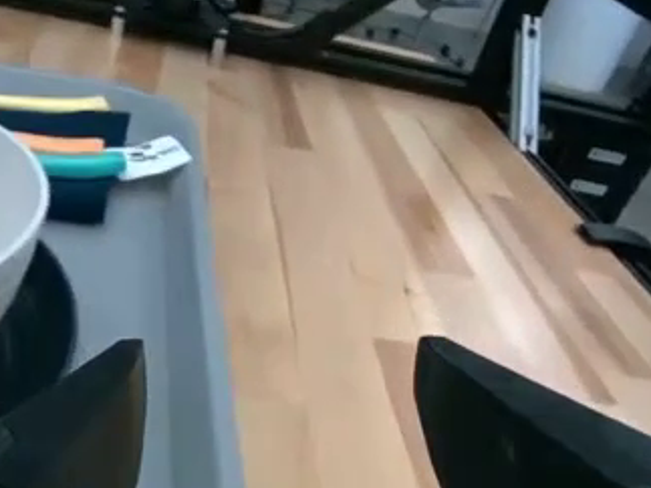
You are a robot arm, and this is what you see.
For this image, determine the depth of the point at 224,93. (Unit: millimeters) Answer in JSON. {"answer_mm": 600}
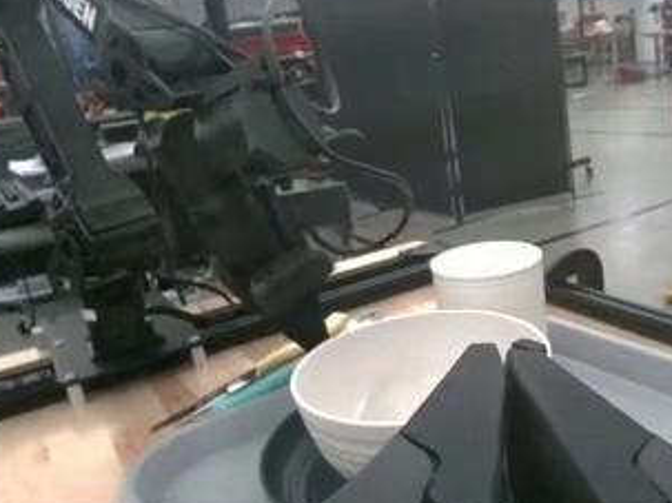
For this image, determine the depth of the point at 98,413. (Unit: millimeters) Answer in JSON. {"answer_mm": 619}
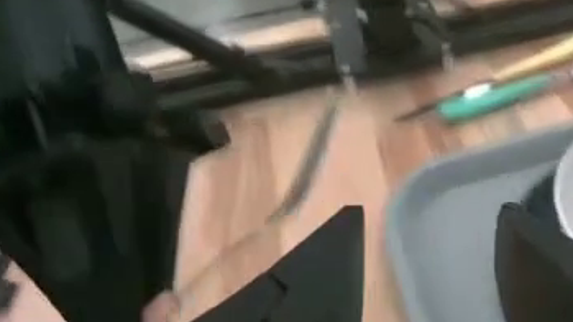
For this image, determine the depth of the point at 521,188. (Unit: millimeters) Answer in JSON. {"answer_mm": 380}
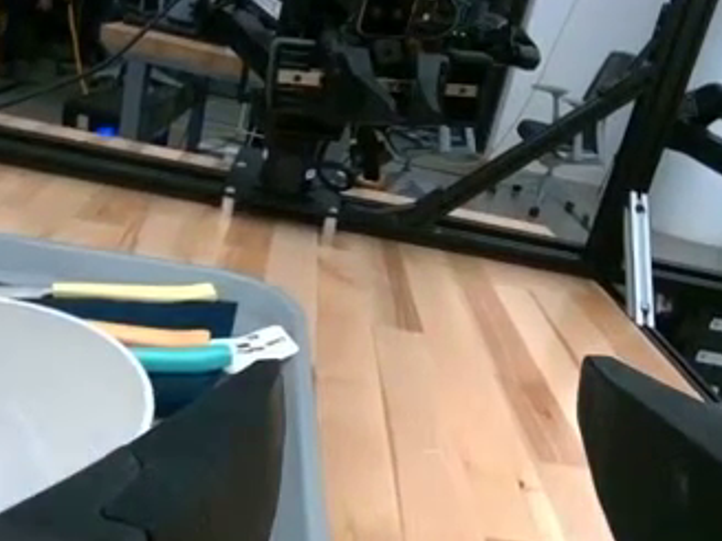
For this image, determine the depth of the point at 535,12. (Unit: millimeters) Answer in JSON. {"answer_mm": 4563}
